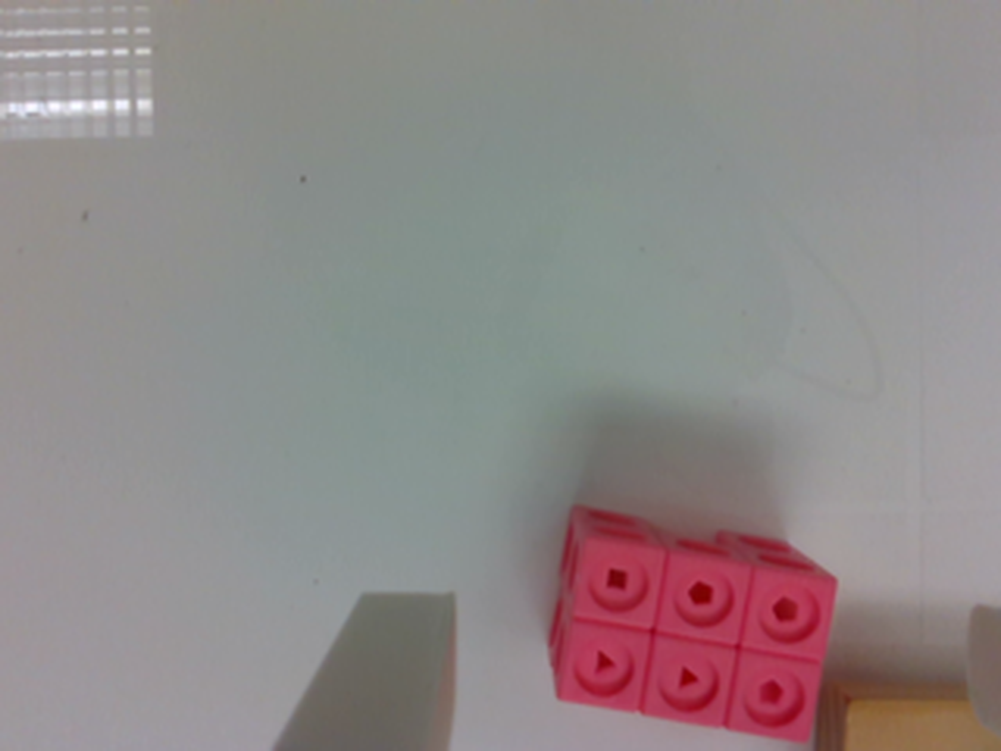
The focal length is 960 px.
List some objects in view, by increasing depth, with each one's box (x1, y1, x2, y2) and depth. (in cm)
1. pink plastic block: [741, 548, 838, 663]; 22.1 cm
2. pink plastic block: [657, 535, 751, 645]; 22.2 cm
3. pink plastic block: [560, 507, 663, 629]; 22.3 cm
4. pink plastic block: [641, 635, 735, 726]; 22.4 cm
5. pink plastic block: [554, 616, 651, 710]; 22.4 cm
6. pink plastic block: [726, 651, 823, 742]; 22.6 cm

